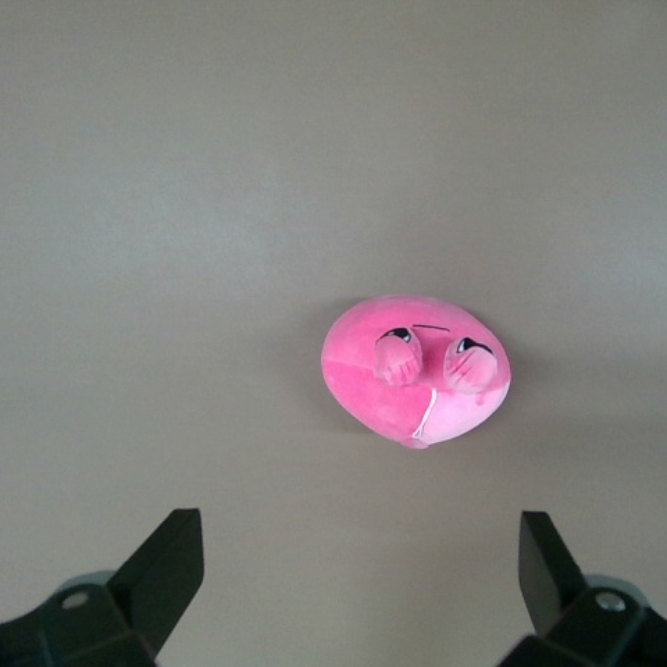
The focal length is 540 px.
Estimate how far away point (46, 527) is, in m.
0.643
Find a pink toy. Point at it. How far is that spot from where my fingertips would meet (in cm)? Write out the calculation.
Where the fingertips would meet: at (361, 543), depth ~ 16.4 cm
Pink toy: at (413, 364), depth ~ 44.0 cm
Forward = object depth - fingertip depth = 44.0 - 16.4 = 27.6 cm
Right of the fingertips ~ 2.5 cm
Down from the fingertips ~ -4.2 cm
Straight-line distance = sqrt(forward**2 + right**2 + down**2) = sqrt(27.6**2 + 2.5**2 + (-4.2)**2) = 28.0 cm
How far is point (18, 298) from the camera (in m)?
0.615
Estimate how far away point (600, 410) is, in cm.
63.8
